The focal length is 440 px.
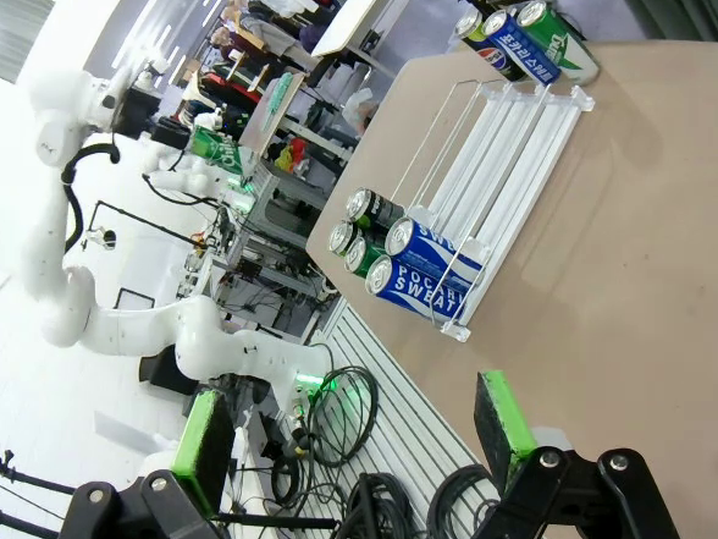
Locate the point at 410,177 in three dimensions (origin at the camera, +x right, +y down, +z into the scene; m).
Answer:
(0.102, -0.181, 0.858)

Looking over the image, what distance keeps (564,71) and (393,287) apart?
39.3 cm

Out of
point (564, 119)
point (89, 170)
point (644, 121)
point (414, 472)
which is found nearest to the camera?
point (644, 121)

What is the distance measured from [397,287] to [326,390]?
1.978 ft

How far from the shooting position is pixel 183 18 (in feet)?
12.557

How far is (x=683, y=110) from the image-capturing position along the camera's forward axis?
1.292ft

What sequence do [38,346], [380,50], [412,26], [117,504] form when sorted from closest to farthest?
[117,504], [38,346], [412,26], [380,50]

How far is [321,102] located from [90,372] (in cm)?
286.0

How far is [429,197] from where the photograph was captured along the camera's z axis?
780 millimetres

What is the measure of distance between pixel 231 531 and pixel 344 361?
0.582 meters

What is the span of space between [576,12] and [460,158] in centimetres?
188.2

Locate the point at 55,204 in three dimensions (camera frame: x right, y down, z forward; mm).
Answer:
(-598, -128, 722)

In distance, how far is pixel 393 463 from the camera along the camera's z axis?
0.807m

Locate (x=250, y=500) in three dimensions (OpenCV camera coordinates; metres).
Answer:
(-0.309, 0.649, 1.108)

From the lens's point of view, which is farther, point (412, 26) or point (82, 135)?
point (412, 26)

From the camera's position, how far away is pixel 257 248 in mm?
3051

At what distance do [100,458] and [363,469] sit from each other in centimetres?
194.1

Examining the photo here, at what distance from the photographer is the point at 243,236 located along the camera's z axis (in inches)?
106.50

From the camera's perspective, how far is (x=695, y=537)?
0.787 ft

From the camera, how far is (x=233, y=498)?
1.163 m

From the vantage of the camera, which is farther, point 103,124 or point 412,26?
point 412,26

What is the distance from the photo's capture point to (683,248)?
14.06 inches

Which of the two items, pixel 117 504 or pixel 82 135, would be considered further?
pixel 82 135
